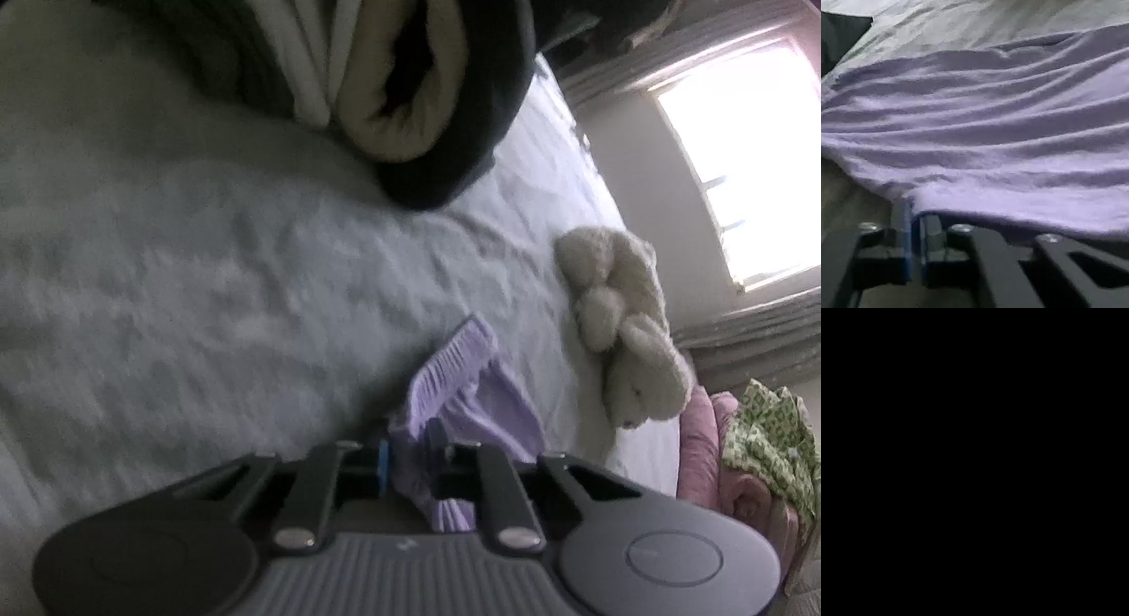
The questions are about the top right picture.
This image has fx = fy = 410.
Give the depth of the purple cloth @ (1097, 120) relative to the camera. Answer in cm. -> roughly 17.9 centimetres
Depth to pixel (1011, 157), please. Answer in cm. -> roughly 18.5 centimetres
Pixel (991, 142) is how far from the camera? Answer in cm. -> roughly 20.2 centimetres
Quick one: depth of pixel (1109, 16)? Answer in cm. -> roughly 28.2 centimetres
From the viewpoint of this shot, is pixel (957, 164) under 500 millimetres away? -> yes
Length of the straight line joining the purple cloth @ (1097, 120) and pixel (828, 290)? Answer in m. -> roughly 0.146 metres
